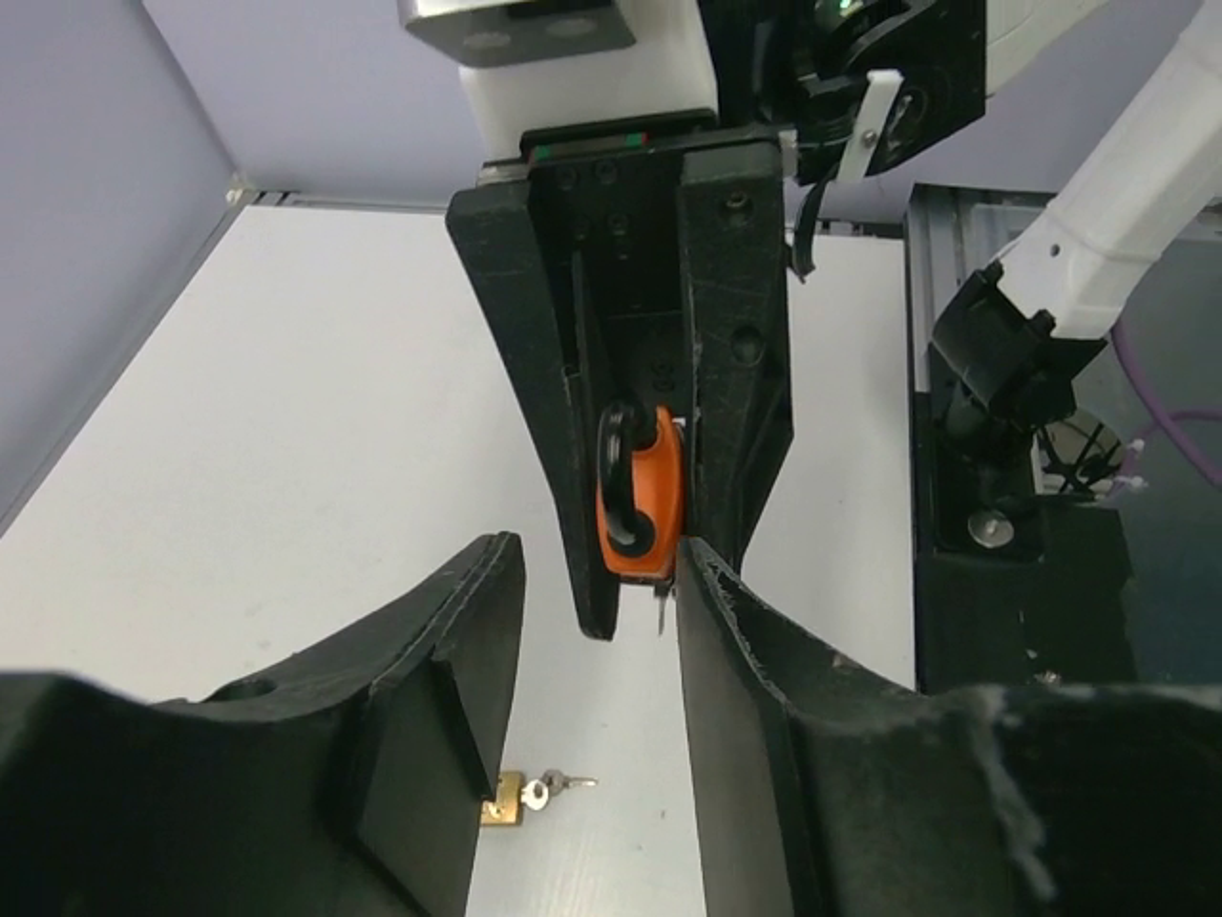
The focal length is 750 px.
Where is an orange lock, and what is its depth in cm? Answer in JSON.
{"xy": [638, 505], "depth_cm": 17.5}
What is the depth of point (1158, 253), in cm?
39.5
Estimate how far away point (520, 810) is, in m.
0.444
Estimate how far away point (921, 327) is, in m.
0.635
